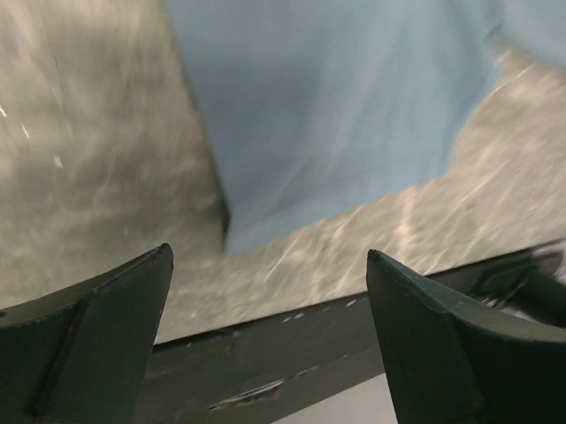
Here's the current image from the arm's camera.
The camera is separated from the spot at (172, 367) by 22.4 cm.
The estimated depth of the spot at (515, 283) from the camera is 43.5 cm.
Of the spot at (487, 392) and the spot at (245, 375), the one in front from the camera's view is the spot at (487, 392).
